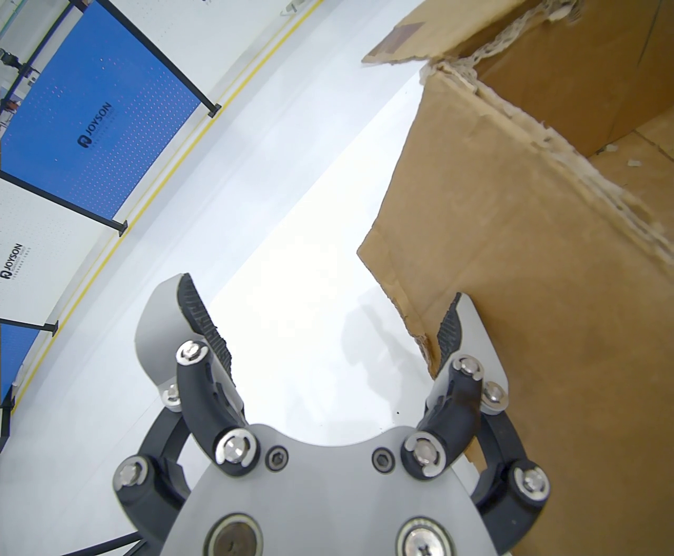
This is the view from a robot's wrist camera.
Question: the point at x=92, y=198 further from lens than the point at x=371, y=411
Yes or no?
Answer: yes

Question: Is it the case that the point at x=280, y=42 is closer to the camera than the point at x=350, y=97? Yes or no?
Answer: no

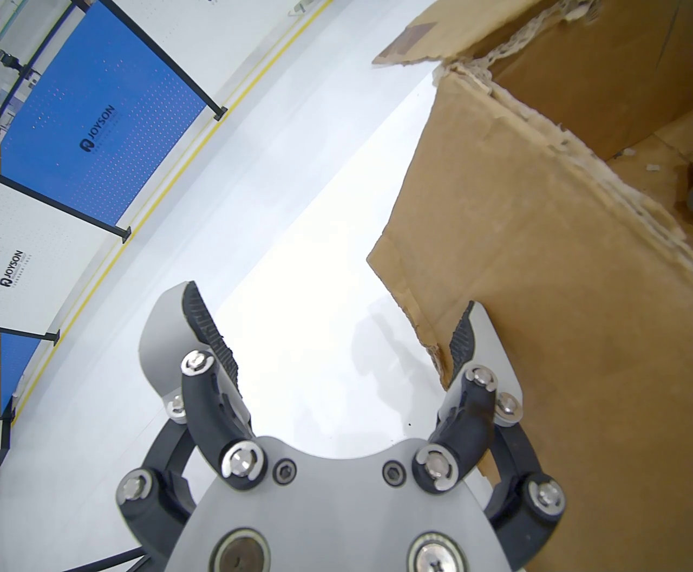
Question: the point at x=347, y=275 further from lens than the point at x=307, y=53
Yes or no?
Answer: no

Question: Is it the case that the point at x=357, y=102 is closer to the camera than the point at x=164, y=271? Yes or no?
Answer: yes

